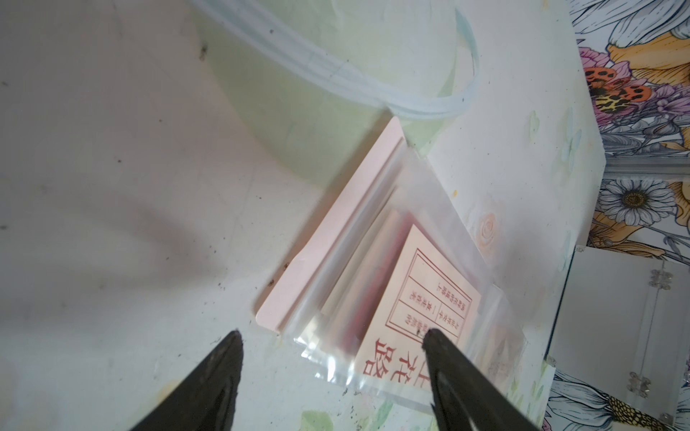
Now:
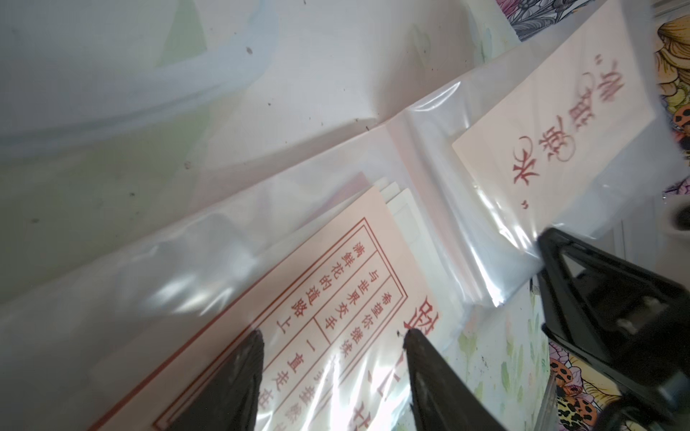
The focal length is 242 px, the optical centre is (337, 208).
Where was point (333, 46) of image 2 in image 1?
[492, 109]
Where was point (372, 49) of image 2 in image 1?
[508, 116]
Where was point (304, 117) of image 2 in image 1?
[470, 140]
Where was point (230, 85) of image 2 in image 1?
[453, 112]
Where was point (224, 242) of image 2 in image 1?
[429, 180]
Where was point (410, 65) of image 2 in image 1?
[523, 134]
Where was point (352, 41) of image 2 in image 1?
[501, 109]
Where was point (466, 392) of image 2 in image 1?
on the gripper
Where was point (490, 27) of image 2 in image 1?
[583, 128]
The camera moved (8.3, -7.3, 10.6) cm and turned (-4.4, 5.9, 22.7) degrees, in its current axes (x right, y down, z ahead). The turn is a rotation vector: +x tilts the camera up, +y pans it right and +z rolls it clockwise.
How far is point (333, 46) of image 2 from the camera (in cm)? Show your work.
Match in image 1: (492, 109)
Lens distortion: small, but non-square pixels can throw off triangulation
Estimated depth ≈ 14.2 cm
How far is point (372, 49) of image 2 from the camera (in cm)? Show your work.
Match in image 1: (508, 116)
Lens distortion: small, but non-square pixels can throw off triangulation
Estimated depth ≈ 16.6 cm
